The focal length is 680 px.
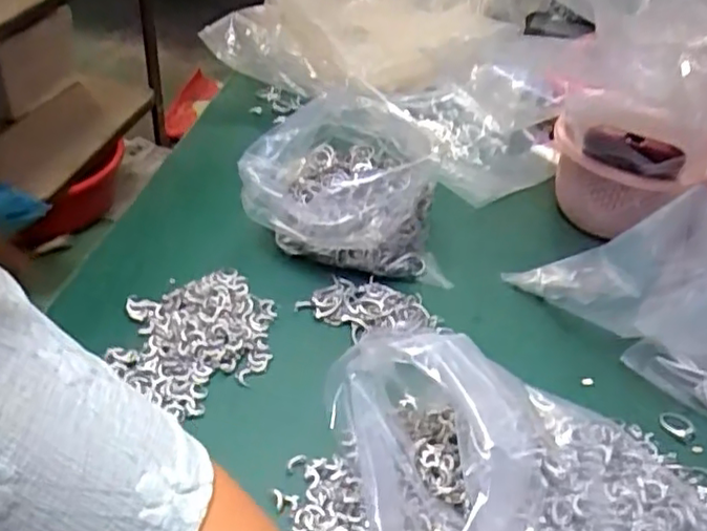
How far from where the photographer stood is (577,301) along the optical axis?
0.58 meters

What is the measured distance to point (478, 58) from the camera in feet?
2.24

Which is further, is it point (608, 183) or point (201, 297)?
point (608, 183)

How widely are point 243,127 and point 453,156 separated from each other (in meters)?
0.23

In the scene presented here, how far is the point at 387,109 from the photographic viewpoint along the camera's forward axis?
1.881ft

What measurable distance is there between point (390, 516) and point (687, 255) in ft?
1.14

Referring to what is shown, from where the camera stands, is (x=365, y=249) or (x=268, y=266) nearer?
(x=365, y=249)

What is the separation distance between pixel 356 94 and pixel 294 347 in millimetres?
216

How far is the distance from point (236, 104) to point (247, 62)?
67 mm

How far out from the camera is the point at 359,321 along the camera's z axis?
53.3cm

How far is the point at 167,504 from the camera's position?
8.79 inches

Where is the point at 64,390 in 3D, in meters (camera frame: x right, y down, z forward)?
(-0.092, 0.040, 0.215)

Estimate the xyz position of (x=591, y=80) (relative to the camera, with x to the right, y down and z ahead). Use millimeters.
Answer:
(220, -171, 642)

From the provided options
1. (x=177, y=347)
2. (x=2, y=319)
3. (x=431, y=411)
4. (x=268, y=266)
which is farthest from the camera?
(x=268, y=266)

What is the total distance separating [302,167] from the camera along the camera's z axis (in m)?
0.64

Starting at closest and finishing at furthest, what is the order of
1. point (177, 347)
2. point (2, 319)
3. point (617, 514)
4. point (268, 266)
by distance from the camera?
1. point (2, 319)
2. point (617, 514)
3. point (177, 347)
4. point (268, 266)

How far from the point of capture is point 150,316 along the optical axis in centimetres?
51.5

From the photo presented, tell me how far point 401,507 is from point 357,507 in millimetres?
26

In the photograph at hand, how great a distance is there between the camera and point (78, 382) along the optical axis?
0.725ft

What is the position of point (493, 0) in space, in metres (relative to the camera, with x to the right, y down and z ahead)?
(0.183, -0.346, 0.909)

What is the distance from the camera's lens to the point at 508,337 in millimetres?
574

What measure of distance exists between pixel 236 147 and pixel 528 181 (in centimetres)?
30.4

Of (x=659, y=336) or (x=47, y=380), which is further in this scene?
(x=659, y=336)
